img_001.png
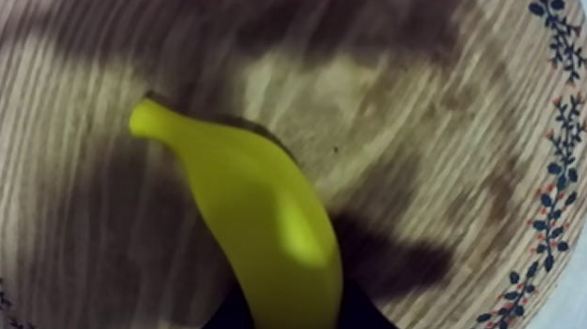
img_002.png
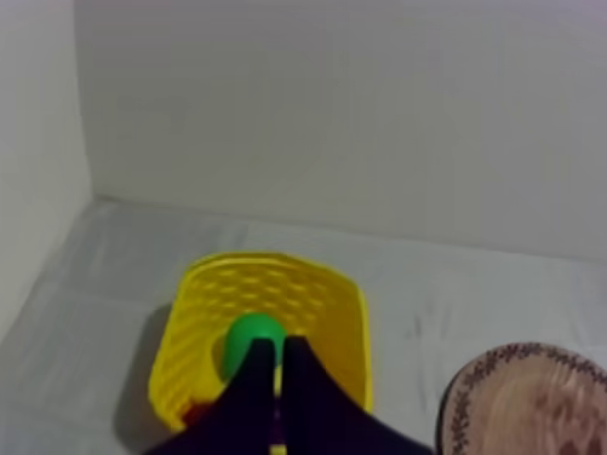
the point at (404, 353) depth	21.7 in.
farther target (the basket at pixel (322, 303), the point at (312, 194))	The point at (312, 194).
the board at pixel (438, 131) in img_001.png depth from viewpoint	5.0 in.
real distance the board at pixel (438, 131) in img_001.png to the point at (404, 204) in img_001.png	1.2 in.
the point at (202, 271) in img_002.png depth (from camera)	18.9 in.
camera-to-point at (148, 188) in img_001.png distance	5.1 in.
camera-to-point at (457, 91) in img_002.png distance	24.0 in.
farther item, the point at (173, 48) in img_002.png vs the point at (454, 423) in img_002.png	The point at (173, 48) in img_002.png.
